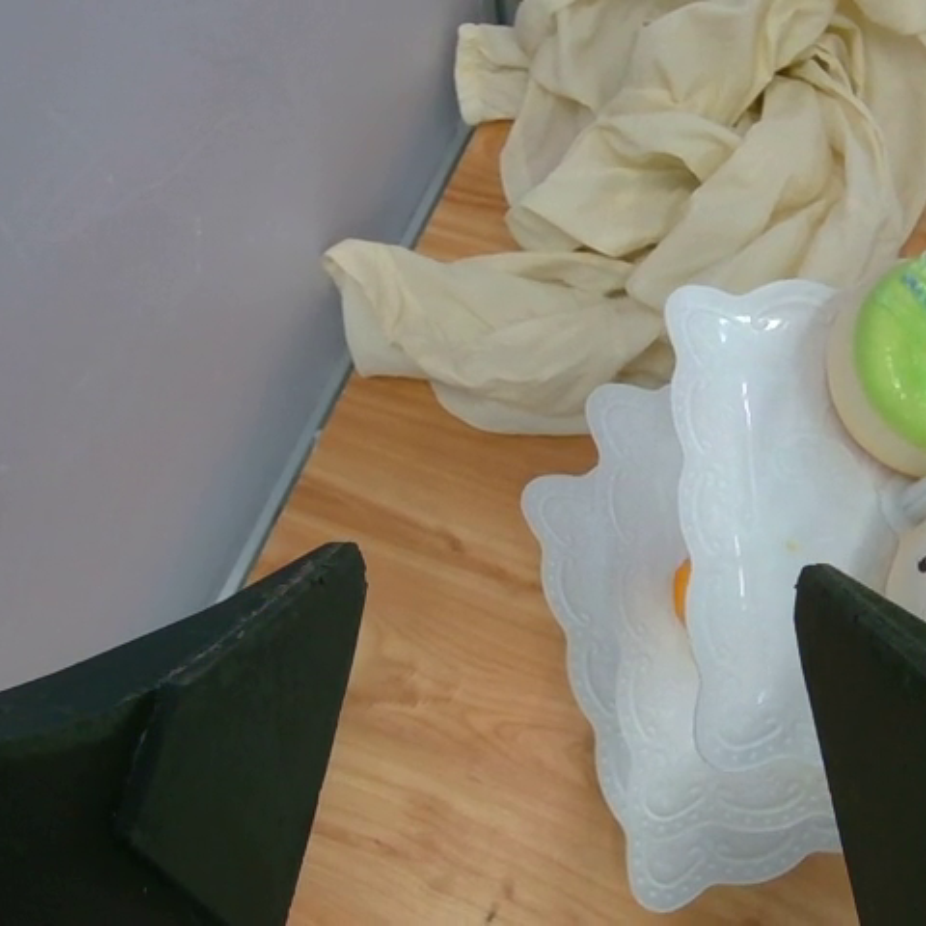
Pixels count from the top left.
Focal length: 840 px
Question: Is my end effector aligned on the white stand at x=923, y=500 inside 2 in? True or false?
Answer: False.

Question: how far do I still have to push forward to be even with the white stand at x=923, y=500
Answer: ~6.3 cm.

